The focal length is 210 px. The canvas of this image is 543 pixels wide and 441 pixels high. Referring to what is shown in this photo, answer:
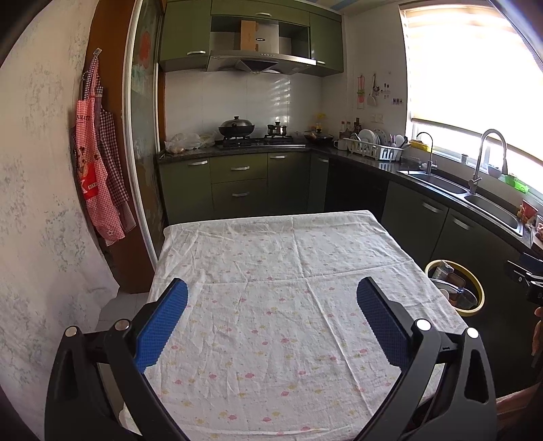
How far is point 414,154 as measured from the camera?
48.73 inches

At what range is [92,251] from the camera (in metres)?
0.726

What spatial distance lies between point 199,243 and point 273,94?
1947mm

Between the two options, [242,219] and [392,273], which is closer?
[392,273]

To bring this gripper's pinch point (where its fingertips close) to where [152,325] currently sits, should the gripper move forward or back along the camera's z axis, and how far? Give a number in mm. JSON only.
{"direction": "back", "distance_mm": 60}

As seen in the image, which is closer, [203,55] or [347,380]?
[347,380]

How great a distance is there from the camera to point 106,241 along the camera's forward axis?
2.797 feet

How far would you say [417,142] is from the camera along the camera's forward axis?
1.183 metres

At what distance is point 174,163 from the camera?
139.4cm

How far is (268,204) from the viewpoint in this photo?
1.793m

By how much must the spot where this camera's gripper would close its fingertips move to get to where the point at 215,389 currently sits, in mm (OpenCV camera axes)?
(-68, 178, 67)

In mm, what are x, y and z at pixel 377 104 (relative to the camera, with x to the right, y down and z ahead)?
(955, -1059, 1449)

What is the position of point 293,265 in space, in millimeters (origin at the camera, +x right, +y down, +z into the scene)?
(50, 88, 435)

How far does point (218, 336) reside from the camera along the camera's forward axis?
0.908 feet

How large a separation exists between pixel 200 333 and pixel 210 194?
1.417m

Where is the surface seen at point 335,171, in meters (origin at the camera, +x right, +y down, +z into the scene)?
(0.485, -0.387, 1.448)

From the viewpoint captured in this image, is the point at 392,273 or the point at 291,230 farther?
the point at 291,230

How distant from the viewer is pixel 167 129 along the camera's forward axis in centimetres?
168.0

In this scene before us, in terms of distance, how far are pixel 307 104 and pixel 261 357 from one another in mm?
2354

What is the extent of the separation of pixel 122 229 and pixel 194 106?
1.388m

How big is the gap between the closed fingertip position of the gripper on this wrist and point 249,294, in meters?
0.248

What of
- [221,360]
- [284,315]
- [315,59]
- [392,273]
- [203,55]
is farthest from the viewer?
[315,59]

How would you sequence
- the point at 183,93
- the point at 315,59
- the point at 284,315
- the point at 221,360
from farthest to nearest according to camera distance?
1. the point at 183,93
2. the point at 315,59
3. the point at 284,315
4. the point at 221,360

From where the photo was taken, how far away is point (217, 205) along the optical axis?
5.403 feet

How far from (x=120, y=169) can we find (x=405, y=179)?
56.43 inches

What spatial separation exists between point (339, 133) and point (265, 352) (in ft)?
6.661

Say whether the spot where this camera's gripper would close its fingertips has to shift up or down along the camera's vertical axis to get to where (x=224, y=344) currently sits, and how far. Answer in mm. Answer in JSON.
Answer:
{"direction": "down", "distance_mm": 142}
